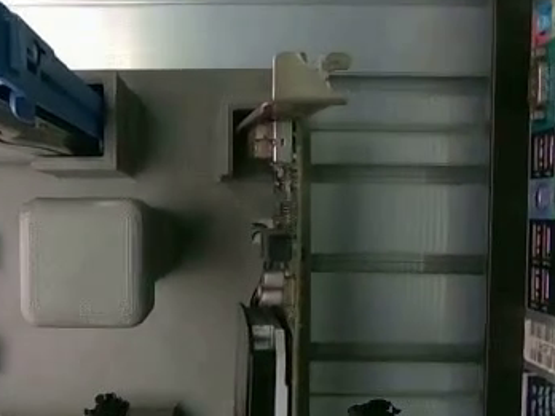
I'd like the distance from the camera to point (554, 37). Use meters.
0.257
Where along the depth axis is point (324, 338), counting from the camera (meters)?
0.286
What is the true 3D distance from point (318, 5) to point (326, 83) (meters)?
0.139
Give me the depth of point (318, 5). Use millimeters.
285
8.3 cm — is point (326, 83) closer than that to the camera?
no
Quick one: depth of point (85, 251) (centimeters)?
13.4
